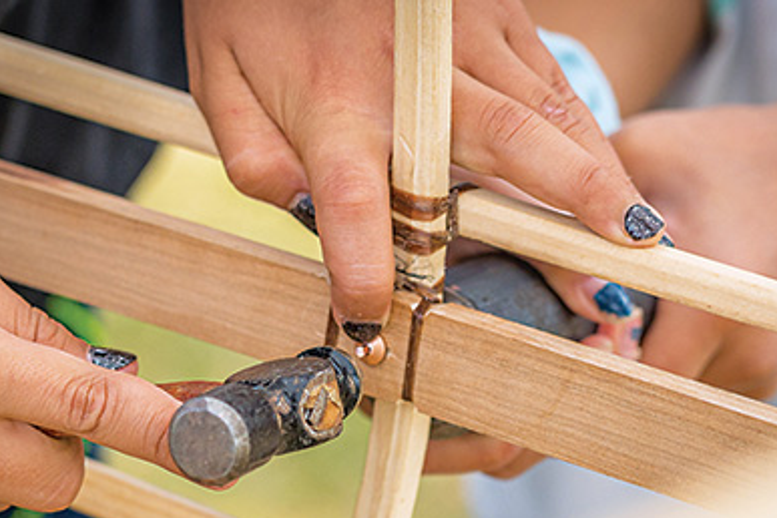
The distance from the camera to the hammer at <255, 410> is 34cm.
